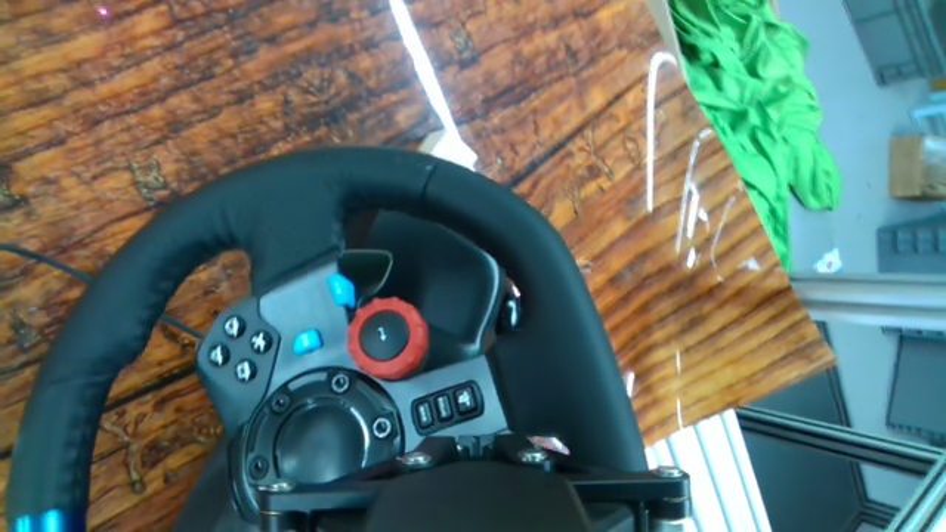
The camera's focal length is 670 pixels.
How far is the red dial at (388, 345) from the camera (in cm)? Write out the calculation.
Physical size ≈ 3.5 cm
Opposite edges: (388, 299), (388, 379)
Apparent size = 379 - 299 = 80 px
Distance = focal length * physical size / apparent size = 670 * 3.5 / 80 = 29.3 cm
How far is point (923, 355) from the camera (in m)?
2.42
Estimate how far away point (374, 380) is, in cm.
29.4
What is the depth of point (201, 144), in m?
0.41
